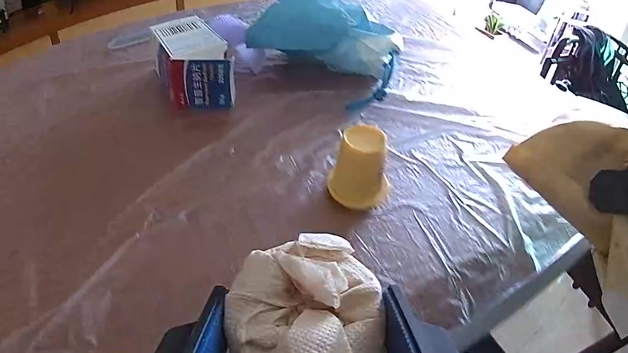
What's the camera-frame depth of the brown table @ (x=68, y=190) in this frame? 0.197 metres
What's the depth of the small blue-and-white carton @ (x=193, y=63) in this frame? 0.233 metres
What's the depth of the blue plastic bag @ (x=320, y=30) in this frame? 0.253 metres
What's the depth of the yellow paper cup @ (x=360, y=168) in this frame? 0.187 metres
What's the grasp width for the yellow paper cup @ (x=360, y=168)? 0.029 metres
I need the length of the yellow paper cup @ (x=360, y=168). 0.047 metres
